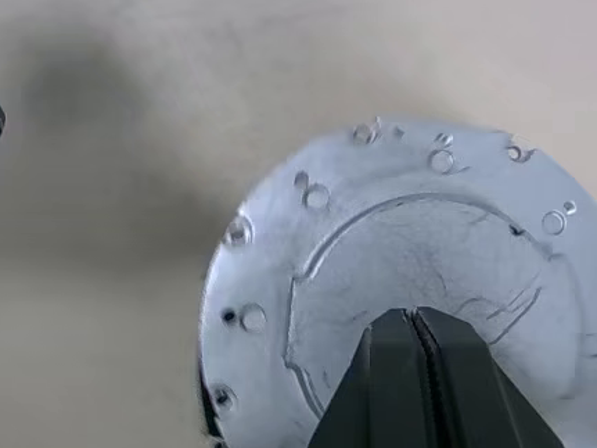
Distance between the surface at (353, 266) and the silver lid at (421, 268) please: 1.3 cm.
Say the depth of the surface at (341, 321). 10.1 cm.
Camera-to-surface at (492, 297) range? 10.3 cm.
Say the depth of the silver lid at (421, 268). 10.4 cm.
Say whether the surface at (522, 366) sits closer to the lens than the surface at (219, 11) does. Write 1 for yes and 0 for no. 1
